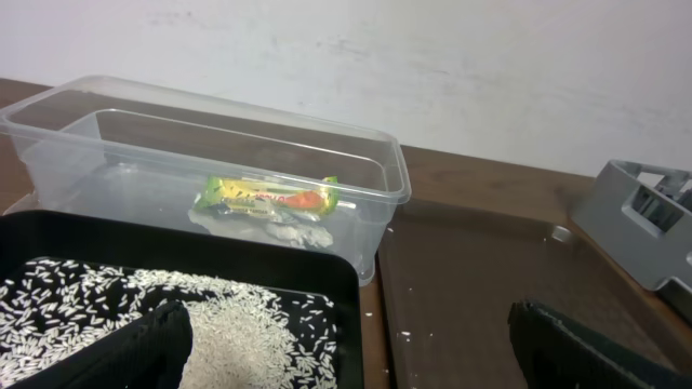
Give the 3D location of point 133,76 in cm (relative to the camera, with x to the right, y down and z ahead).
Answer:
(-33.1, -18.3, 53.6)

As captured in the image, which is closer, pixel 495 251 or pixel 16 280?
pixel 16 280

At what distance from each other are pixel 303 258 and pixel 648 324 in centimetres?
37.2

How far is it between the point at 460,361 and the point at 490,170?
42.5 centimetres

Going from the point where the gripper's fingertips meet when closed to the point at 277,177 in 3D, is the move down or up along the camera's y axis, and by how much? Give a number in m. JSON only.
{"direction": "up", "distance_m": 0.047}

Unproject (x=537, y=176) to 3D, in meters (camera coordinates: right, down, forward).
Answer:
(0.356, -0.034, 0.656)

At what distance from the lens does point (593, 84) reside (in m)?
0.611

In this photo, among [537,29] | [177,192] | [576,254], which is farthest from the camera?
[537,29]

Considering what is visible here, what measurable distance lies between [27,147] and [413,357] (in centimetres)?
33.5

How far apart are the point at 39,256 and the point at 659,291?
0.640 m

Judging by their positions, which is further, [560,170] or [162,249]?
[560,170]

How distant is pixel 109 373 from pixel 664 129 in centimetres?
90.6

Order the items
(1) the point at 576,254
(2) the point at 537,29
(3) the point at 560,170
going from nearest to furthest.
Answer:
(1) the point at 576,254
(2) the point at 537,29
(3) the point at 560,170

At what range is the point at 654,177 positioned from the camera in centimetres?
54.7

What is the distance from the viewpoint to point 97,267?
0.922 ft

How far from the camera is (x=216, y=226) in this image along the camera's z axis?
0.298 meters

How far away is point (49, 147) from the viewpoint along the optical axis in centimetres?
25.8

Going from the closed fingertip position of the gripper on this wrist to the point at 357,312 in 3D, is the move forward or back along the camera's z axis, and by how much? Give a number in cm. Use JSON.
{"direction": "forward", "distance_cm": 16.2}

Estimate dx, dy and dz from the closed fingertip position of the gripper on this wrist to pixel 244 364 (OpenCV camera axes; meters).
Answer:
(-0.070, 0.082, 0.144)

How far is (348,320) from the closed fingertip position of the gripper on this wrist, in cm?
18.7

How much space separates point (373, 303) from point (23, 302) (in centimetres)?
26.2

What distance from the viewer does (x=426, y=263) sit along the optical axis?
378 millimetres

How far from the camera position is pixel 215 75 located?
54.6cm

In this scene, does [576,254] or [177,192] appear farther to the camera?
[576,254]

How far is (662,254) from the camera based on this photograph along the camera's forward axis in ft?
1.356

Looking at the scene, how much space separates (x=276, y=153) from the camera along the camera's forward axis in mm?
394

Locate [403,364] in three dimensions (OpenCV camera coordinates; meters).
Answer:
(0.042, 0.130, 0.267)
